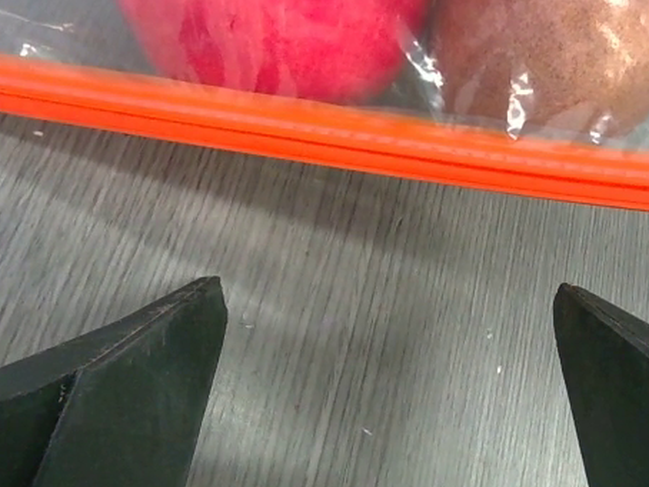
[request] If someone slid the bag near (632, 46) over to the red-orange zip strip near (382, 143), would it travel up or down in the frame?
[reply] down
[request] In the camera image, which side of the bag near (632, 46) is the gripper on: left or right?
[reply] left
[request] Which direction, right or left, would a robot push the bag near (632, 46) to get it to the red-orange zip strip near (382, 143)?
[reply] left
